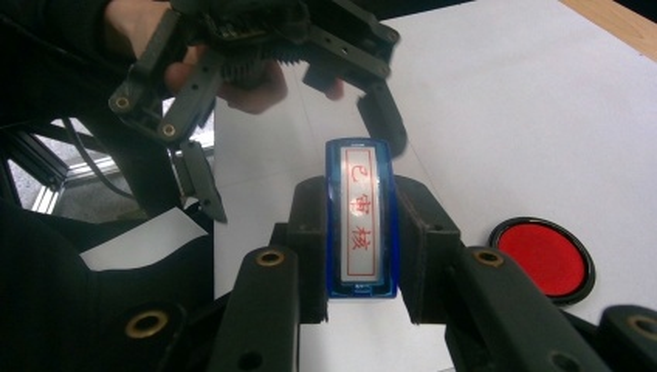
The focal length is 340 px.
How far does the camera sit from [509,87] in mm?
374

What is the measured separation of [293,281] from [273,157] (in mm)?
291

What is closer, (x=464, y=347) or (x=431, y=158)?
(x=464, y=347)

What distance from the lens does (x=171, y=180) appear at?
497 millimetres

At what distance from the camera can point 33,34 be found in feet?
0.78

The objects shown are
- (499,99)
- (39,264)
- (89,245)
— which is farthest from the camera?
(499,99)

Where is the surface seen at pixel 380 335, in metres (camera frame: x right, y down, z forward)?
(0.036, 0.103, 0.231)

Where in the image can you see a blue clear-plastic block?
(361,186)

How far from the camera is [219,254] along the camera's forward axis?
11.20 inches

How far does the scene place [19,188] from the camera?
1.30 m

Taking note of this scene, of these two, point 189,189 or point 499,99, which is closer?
point 189,189

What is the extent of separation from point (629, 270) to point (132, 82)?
0.33 metres

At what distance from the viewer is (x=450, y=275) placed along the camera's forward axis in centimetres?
7.5

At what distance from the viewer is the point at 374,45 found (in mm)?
187

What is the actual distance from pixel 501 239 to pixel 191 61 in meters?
0.24

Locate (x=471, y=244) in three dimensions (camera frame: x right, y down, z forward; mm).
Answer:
(114, 46, 265)

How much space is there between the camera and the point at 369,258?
9.2 centimetres

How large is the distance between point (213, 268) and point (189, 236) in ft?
0.21
